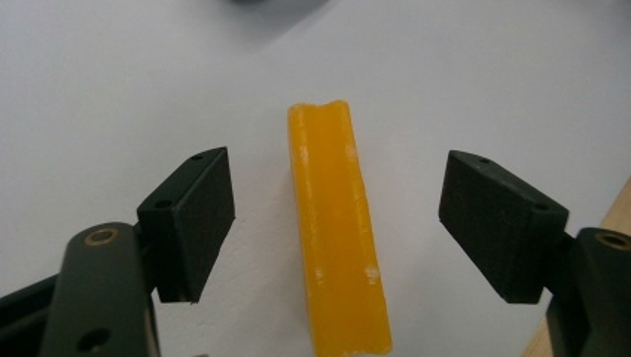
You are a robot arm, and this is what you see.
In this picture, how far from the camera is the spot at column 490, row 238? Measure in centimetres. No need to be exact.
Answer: 9
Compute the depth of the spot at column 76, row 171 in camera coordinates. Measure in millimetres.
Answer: 200
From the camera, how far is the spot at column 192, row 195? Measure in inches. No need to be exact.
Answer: 3
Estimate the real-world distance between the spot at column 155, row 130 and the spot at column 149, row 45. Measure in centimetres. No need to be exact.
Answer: 7
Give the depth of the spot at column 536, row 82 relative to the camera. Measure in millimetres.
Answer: 247
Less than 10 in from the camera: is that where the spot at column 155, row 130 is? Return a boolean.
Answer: true
